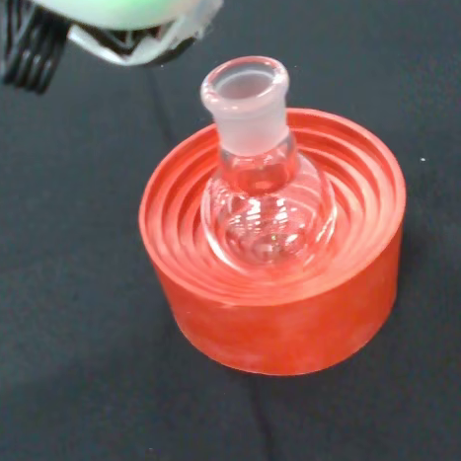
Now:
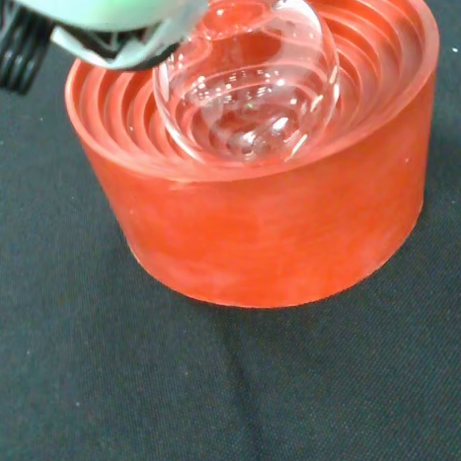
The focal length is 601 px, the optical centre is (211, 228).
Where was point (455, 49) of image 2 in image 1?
[423, 159]
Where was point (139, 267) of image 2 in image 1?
[186, 340]
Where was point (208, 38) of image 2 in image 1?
[242, 191]
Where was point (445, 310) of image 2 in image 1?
[410, 380]
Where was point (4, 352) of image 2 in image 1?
[90, 408]
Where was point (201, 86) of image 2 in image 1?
[237, 221]
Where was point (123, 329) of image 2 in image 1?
[178, 390]
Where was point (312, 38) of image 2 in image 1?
[315, 190]
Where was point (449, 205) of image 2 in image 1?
[414, 296]
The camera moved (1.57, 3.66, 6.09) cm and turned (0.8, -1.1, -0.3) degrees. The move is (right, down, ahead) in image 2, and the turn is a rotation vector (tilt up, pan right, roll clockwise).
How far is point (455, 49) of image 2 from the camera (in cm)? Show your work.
Same point in image 1: (423, 159)
Lens distortion: small
Corrected for the turn = (423, 159) rotated by (-0.8, 1.1, 0.3) degrees = (436, 168)
Shift in y = 168 − 49 = 119 px
Pixels from centre = 168 − 228 = -60 px
Depth = (focal length × move down − pixels from centre × move ahead) / shift = (601 × 3.66 − (-60) × 6.09) / 119 = (2199.66 − (-365.4)) / 119 = 2565.06 / 119 = 21.6 cm
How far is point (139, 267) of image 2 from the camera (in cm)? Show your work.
Same point in image 1: (186, 340)
Lens distortion: small
Corrected for the turn = (186, 340) rotated by (-0.8, 1.1, 0.3) degrees = (197, 349)
Shift in y = 349 − 267 = 82 px
Pixels from centre = 349 − 228 = 121 px
Depth = (focal length × move down − pixels from centre × move ahead) / shift = (601 × 3.66 − 121 × 6.09) / 82 = (2199.66 − 736.89) / 82 = 1462.77 / 82 = 17.8 cm
